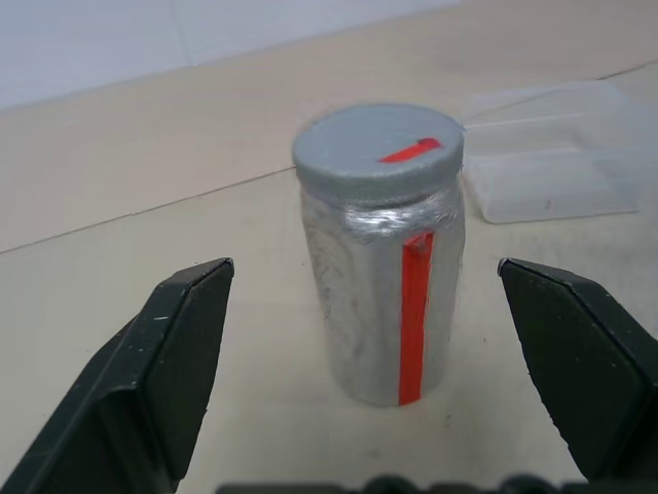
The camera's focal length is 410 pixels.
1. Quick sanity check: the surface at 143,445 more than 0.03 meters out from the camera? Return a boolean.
true
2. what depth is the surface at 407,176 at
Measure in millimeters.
104
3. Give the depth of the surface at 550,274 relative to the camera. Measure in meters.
0.084
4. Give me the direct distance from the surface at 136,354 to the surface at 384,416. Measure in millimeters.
116
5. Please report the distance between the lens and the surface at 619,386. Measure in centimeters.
6.3
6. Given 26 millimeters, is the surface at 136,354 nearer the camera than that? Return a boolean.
false
